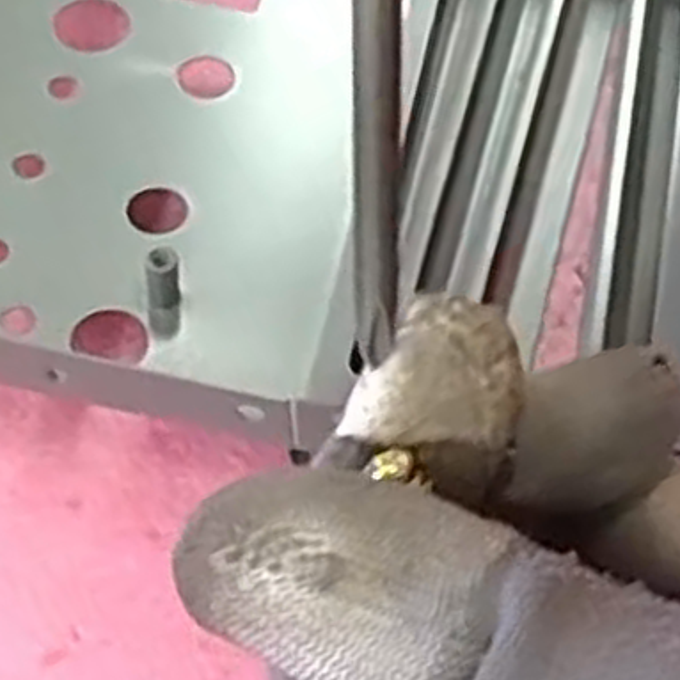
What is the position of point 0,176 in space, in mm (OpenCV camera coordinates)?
(-61, -29, 240)

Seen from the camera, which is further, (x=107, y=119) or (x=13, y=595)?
(x=107, y=119)

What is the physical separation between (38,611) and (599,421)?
10.3cm

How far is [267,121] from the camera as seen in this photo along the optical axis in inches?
10.08

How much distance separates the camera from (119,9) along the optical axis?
0.875ft

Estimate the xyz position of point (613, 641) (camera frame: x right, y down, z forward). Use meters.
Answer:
(0.026, 0.029, 0.125)

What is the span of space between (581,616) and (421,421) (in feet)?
0.100

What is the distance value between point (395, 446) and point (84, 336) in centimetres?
9.3

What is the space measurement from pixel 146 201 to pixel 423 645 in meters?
0.131

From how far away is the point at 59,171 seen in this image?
0.242m

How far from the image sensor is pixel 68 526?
219mm

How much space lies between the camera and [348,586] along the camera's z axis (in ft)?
0.432

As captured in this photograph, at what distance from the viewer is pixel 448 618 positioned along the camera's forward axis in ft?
0.424

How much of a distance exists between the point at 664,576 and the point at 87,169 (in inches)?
5.39

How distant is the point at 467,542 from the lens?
0.441 ft

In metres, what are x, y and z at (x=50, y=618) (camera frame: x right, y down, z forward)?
(-0.047, 0.045, 0.209)

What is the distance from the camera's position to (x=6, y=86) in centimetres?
25.0

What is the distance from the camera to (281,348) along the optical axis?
244 millimetres

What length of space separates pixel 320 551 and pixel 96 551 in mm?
94
